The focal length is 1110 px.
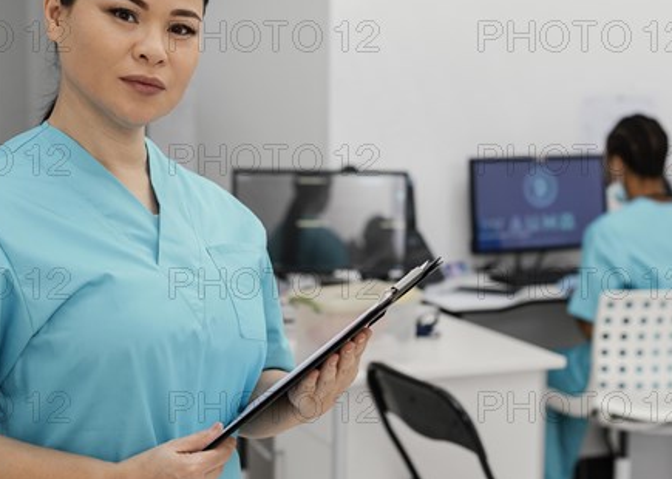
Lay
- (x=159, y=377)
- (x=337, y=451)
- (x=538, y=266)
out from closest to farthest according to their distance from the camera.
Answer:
(x=159, y=377), (x=337, y=451), (x=538, y=266)

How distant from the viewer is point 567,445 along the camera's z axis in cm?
381

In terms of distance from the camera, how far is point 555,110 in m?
4.28

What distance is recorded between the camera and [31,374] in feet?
3.86

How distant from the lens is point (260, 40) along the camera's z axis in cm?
426

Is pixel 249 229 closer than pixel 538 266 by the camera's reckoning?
Yes

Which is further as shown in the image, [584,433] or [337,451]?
[584,433]

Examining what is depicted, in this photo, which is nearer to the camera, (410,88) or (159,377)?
(159,377)

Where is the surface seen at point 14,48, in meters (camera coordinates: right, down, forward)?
(-2.16, -1.28, 7.43)

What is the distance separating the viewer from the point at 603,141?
171 inches

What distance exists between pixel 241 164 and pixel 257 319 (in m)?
3.13

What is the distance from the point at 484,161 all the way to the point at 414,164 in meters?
0.25

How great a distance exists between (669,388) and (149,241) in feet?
8.01

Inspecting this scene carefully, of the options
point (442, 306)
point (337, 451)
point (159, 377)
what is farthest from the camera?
point (442, 306)

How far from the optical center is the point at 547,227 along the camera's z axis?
4156 mm

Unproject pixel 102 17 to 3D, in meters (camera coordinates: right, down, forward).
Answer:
(-0.26, -0.24, 1.22)

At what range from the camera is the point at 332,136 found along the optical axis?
3964 mm

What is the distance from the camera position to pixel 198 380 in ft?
4.19

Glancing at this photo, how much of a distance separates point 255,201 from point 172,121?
25.8 inches

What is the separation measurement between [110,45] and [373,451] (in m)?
1.75

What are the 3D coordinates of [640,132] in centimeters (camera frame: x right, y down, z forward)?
(96, -34, 351)

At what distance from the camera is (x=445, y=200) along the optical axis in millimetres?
4169

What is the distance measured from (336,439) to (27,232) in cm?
166
